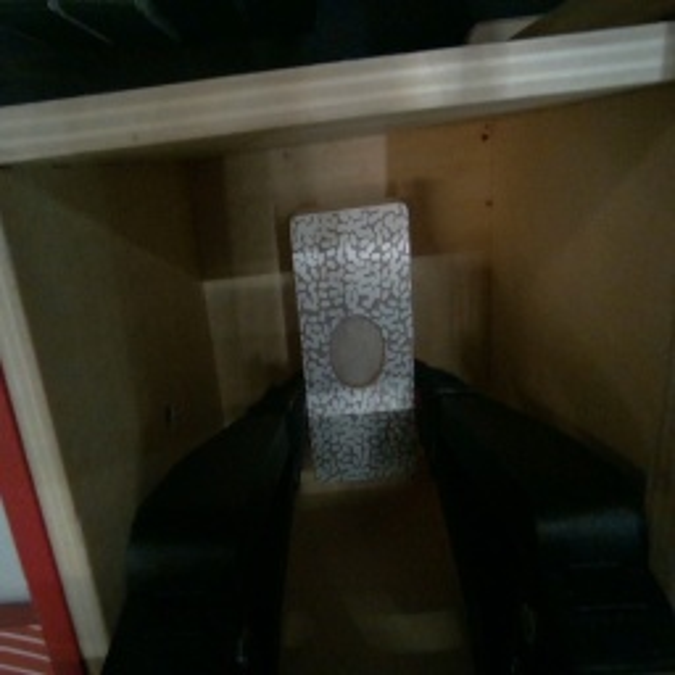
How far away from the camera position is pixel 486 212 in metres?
0.148

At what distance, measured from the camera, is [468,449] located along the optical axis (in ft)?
0.324

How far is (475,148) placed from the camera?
5.65 inches

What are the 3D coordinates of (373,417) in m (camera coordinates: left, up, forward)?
(-0.011, -0.020, 0.132)

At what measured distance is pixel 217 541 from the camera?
7.0cm

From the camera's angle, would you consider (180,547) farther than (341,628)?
No

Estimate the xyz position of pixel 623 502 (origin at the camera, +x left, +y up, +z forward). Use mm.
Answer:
(-50, -22, 72)

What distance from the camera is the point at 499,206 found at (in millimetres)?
140

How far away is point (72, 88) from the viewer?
14.2cm

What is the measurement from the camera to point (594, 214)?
0.083 m

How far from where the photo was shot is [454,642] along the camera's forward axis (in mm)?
116

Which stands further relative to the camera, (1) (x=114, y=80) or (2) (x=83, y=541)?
(1) (x=114, y=80)

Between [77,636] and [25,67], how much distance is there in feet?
0.449

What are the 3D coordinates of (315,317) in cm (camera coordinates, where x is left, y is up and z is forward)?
(0.7, 0.4, 12.5)

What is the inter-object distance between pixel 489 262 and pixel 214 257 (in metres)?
0.099

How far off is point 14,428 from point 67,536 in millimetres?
17

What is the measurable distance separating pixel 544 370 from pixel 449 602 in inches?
2.36

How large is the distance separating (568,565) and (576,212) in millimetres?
55

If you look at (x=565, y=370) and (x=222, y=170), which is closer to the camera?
(x=565, y=370)

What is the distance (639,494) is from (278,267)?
0.115m

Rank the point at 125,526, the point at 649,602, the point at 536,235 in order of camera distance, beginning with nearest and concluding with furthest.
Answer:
the point at 649,602 < the point at 125,526 < the point at 536,235

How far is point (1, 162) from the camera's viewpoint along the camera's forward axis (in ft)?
0.197

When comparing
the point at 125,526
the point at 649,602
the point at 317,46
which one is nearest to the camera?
the point at 649,602
